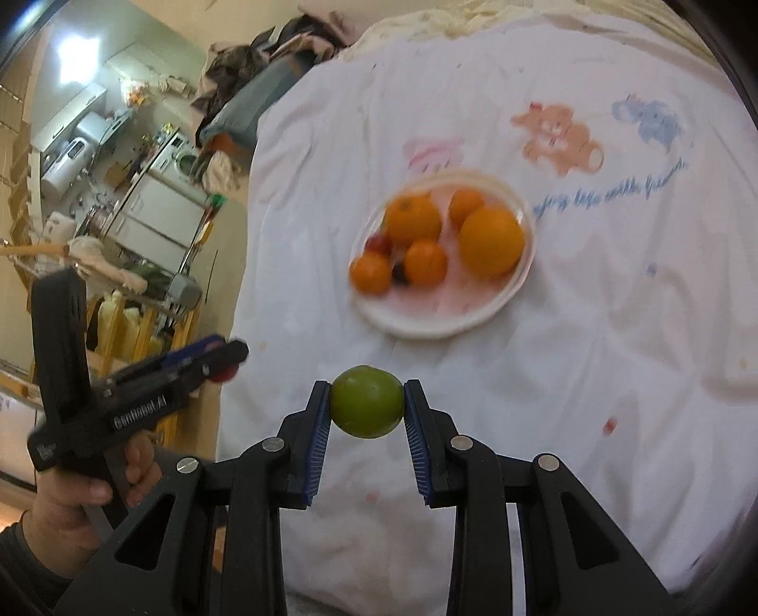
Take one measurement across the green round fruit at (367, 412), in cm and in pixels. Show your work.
Real size: about 3.0 cm
Endpoints: (367, 365), (367, 439)
Size in the image = 439 - 365 = 74 px
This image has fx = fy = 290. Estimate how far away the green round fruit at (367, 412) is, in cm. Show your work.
Distance from the camera = focal length * real size / size in the image = 290 * 3.0 / 74 = 11.8 cm
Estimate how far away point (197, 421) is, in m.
1.268
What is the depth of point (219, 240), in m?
1.958
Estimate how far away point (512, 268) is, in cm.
22.7
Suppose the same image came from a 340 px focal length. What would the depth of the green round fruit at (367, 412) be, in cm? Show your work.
Distance from the camera = focal length * real size / size in the image = 340 * 3.0 / 74 = 13.8 cm
